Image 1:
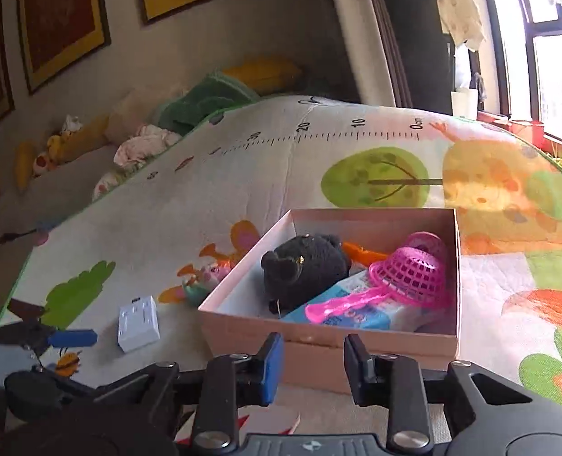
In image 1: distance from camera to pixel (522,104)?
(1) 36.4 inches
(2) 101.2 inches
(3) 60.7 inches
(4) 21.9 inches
2
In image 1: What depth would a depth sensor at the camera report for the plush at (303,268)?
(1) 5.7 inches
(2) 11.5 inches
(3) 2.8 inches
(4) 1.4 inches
2
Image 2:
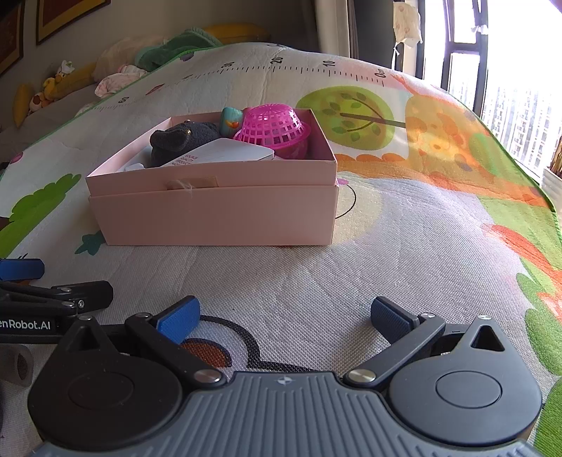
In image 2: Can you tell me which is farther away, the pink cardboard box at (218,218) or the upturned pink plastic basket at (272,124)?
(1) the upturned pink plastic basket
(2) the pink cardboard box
1
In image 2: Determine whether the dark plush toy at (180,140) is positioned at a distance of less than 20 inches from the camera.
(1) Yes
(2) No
1
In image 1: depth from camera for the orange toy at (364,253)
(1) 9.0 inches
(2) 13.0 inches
2
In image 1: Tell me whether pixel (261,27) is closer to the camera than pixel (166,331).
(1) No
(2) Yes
1
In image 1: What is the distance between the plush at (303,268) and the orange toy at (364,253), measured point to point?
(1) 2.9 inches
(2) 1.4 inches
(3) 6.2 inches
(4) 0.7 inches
1
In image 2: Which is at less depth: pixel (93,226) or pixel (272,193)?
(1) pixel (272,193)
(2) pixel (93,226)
1
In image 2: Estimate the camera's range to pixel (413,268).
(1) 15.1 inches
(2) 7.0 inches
2
